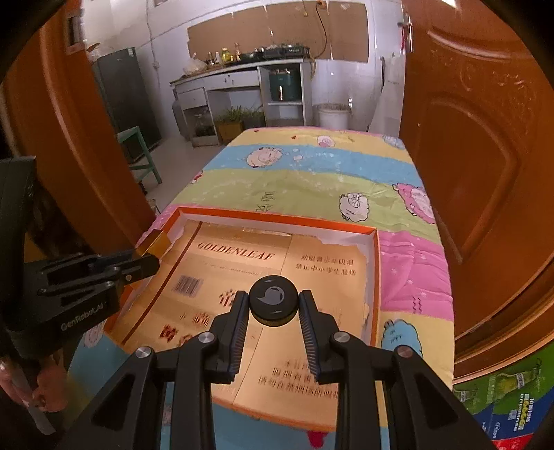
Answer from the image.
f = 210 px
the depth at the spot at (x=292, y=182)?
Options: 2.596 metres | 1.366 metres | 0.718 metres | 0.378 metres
0.378 metres
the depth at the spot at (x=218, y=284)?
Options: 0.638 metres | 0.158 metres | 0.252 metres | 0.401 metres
0.252 metres
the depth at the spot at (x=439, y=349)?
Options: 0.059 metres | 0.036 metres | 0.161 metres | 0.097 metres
0.161 metres
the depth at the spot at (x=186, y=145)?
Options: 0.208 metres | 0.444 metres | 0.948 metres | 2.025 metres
2.025 metres
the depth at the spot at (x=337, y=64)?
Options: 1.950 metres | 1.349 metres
1.349 metres
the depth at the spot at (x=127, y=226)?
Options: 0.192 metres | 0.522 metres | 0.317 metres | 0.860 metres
0.317 metres
